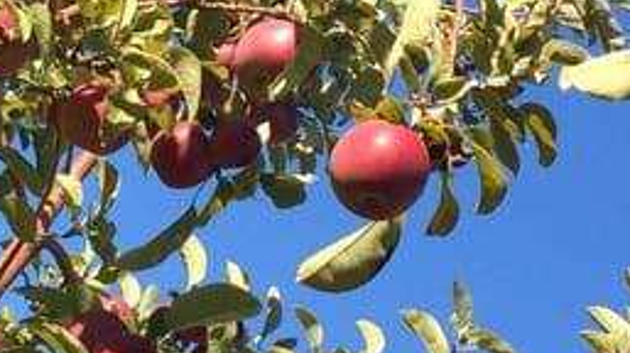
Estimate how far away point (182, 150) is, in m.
3.391
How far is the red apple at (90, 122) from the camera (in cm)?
317.4
